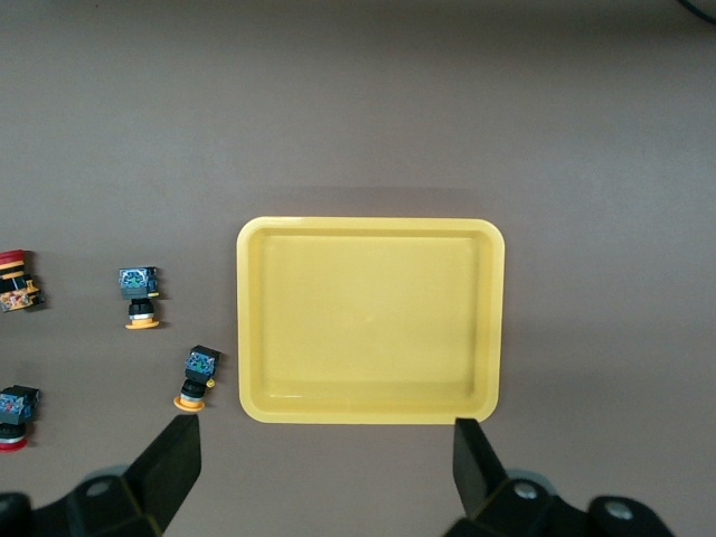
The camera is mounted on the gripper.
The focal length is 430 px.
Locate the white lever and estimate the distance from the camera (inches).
not in this picture
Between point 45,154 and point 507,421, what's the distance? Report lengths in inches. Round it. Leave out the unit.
28
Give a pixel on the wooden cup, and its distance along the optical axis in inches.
not in the image
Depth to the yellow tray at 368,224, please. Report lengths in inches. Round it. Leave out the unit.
21
